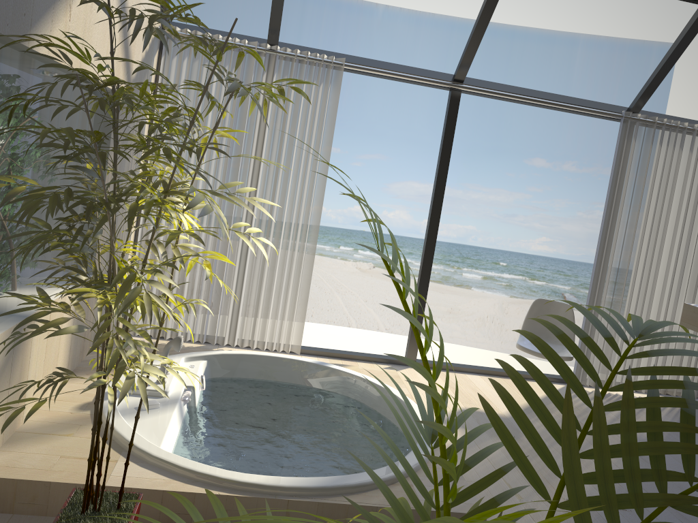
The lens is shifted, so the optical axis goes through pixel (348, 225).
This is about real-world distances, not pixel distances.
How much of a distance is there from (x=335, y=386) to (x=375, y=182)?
444 inches

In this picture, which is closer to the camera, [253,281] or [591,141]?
[253,281]

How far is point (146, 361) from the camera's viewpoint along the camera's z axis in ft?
5.55

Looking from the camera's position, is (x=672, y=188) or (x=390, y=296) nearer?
(x=672, y=188)

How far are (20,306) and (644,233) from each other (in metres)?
4.09

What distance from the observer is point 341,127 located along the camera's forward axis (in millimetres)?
14498

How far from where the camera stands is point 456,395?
779 millimetres

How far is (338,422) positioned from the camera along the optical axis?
3194mm

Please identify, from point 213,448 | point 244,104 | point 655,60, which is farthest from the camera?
point 655,60

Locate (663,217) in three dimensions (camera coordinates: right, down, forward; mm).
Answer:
(2369, -58, 4544)

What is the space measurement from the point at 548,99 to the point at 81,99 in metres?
3.18

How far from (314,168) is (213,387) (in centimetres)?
159

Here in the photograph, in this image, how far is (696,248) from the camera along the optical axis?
4.64m

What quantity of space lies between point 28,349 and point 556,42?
14244 millimetres

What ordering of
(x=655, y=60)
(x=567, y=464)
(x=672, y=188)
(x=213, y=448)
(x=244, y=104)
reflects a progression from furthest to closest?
(x=655, y=60) > (x=672, y=188) > (x=244, y=104) > (x=213, y=448) > (x=567, y=464)

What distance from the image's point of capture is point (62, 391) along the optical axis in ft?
9.16

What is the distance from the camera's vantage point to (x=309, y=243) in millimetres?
4216

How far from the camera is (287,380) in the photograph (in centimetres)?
368

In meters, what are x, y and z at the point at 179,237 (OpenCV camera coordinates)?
(-0.51, 0.04, 1.80)

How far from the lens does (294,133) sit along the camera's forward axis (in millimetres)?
4084

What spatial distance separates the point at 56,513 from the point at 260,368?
5.49ft

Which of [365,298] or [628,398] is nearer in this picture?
[628,398]

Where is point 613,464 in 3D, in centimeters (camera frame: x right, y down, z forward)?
(143, 129, 326)
